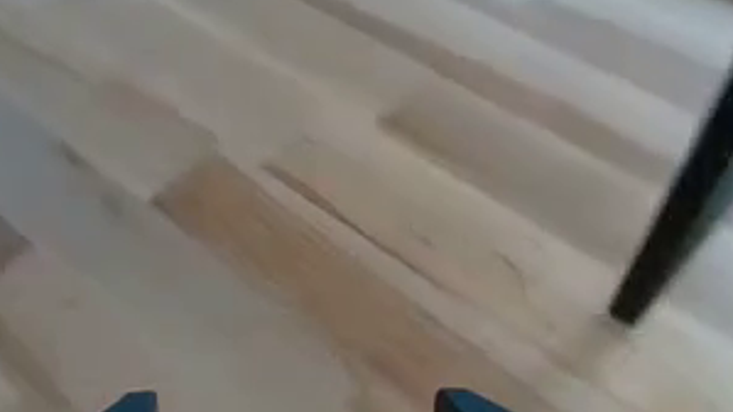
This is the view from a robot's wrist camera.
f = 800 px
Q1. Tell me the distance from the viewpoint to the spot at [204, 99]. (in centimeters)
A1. It's roughly 36 cm from the lens.

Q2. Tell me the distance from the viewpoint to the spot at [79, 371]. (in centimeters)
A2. It's roughly 27 cm from the lens.

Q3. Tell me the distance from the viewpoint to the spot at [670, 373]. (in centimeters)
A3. It's roughly 28 cm from the lens.

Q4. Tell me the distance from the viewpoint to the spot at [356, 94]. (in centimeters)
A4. It's roughly 36 cm from the lens.

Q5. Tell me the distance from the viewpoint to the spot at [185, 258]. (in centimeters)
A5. It's roughly 30 cm from the lens.

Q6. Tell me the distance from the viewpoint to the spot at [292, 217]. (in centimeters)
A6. It's roughly 32 cm from the lens.

